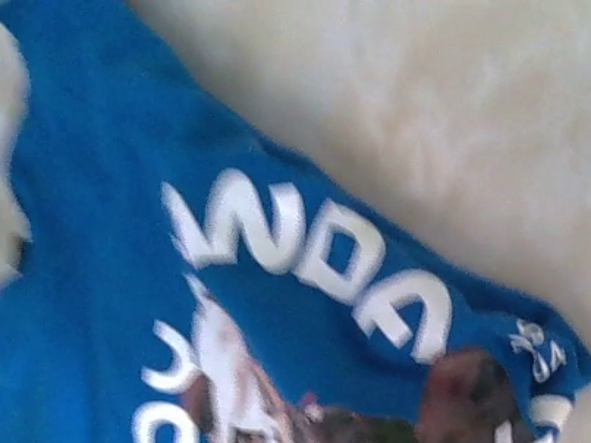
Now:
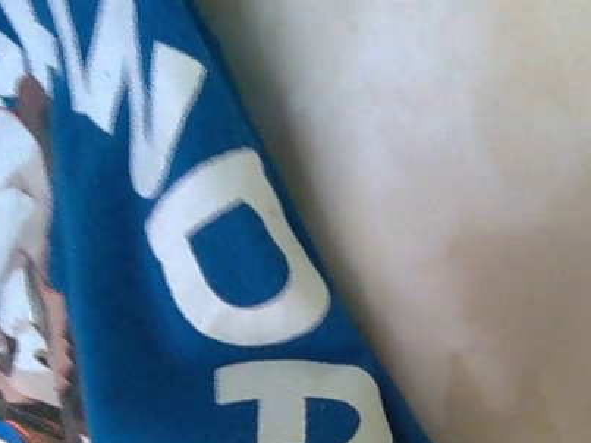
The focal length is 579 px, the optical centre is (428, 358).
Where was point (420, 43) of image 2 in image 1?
out of view
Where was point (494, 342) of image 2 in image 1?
out of view
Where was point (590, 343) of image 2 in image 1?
out of view
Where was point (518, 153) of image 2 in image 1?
out of view
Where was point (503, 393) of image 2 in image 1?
out of view
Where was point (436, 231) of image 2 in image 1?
out of view
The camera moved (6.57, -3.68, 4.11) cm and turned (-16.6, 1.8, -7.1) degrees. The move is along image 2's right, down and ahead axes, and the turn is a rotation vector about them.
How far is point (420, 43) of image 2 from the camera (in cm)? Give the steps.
Match in image 1: out of view, so can't triangulate
Depth by eye ≈ 7.4 cm
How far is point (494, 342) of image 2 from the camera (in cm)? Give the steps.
Match in image 1: out of view, so can't triangulate
Depth by eye ≈ 8.4 cm
